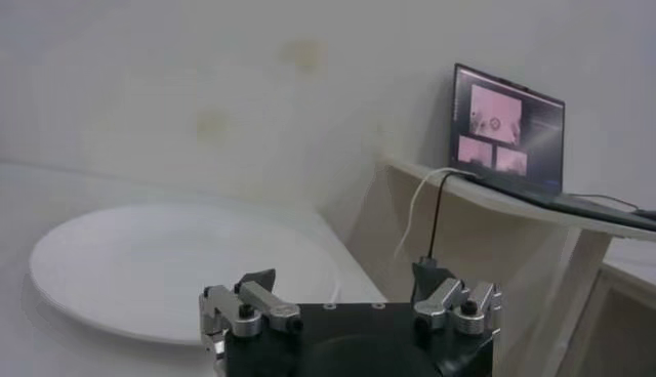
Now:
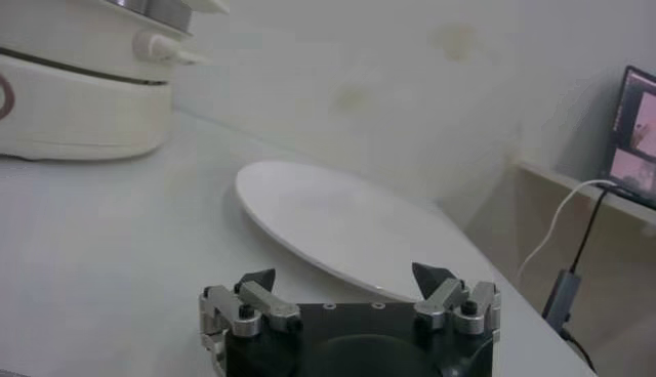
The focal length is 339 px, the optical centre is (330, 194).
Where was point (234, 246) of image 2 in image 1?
[23, 327]
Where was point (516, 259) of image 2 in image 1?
[402, 248]
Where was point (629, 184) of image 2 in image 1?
[474, 165]
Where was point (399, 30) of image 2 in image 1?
[245, 49]
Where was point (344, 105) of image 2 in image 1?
[204, 130]
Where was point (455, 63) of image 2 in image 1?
[307, 75]
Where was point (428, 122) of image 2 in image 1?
[294, 135]
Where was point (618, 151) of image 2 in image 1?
[461, 137]
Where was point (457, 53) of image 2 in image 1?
[307, 66]
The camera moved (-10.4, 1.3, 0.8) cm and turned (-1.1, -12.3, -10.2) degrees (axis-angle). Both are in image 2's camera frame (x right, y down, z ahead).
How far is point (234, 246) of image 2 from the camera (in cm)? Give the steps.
Match in image 1: (23, 327)
Lens distortion: small
Without the rotation = (23, 327) rotated by (1.1, 12.3, 10.2) degrees = (122, 259)
Disparity in x = 122 − 234 = -112 px
Pixels from centre = 122 − 330 = -208 px
Depth = (focal length × move right − pixels from centre × move ahead) ÷ disparity = (339 × (-10.4) − (-208) × 0.8) ÷ (-112) = (-3525.6 − (-166.4)) ÷ (-112) = -3359.2 ÷ (-112) = 30.0 cm
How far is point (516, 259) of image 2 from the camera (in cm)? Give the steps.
Match in image 1: (402, 248)
Lens distortion: small
Without the rotation = (402, 248) rotated by (1.1, 12.3, 10.2) degrees = (471, 264)
Disparity in x = 471 − 516 = -45 px
Pixels from centre = 471 − 330 = 141 px
Depth = (focal length × move right − pixels from centre × move ahead) ÷ disparity = (339 × (-10.4) − 141 × 0.8) ÷ (-45) = (-3525.6 − 112.8) ÷ (-45) = -3638.4 ÷ (-45) = 80.9 cm
